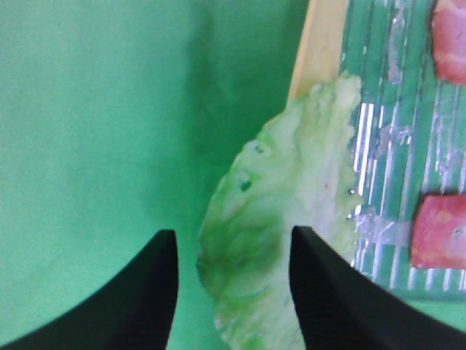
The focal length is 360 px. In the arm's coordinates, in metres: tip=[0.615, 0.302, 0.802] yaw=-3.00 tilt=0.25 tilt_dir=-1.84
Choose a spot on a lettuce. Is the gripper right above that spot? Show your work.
Lettuce: pixel (291, 189)
Going straight down, the gripper lands at: (231, 253)
Gap right in the picture: about 0.021 m
Gap up in the picture: about 0.020 m
Picture right, in the arm's axes = (cos(yaw), sin(yaw)) = (cos(-3.00), sin(-3.00)) = (-0.990, -0.141)
Picture up, in the arm's axes = (-sin(yaw), cos(yaw)) = (0.141, -0.990)
Move = gap right * picture right + gap up * picture up = 0.021 * (-0.990, -0.141) + 0.020 * (0.141, -0.990) = (-0.018, -0.023) m
Goal = tip + move = (0.615, 0.302) + (-0.018, -0.023) = (0.597, 0.279) m
Length of the move = sqrt((-0.018)^2 + (-0.023)^2) = 0.029 m
Lined up (within 0.02 m)? 0.029 >= 0.02, so no
